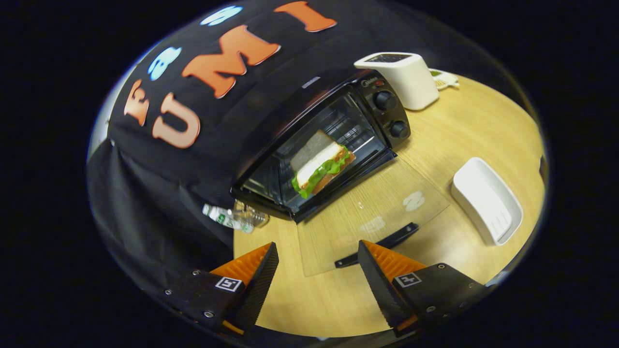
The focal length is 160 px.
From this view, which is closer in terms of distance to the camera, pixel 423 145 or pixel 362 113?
pixel 362 113

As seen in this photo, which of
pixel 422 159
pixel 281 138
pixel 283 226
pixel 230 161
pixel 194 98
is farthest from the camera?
pixel 230 161

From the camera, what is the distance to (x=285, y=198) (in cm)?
33.2

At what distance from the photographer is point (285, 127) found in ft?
0.66

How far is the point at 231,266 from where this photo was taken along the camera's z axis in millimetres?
88

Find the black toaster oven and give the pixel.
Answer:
[382,108]

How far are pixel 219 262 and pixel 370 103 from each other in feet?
3.27

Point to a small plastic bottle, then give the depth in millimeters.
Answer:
[232, 217], 411 millimeters

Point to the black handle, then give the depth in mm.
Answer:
[401, 235], 184 mm

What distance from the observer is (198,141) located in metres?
0.60

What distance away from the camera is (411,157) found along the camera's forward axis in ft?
0.86

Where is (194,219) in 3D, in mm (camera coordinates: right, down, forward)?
(-710, 267, 712)

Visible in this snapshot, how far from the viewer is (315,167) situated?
0.819 feet

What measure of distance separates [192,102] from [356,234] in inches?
31.13

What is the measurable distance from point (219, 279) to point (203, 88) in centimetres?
72.5

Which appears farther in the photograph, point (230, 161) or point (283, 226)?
point (230, 161)

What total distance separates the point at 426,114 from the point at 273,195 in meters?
0.42

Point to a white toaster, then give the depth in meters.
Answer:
[404,77], 0.212 meters

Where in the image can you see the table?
(483, 125)

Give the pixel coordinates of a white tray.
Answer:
[486, 200]

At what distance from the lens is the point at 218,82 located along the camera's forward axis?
42.1 centimetres

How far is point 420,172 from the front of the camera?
23.5cm

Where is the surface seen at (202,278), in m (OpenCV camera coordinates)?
(-0.066, 0.067, 0.057)
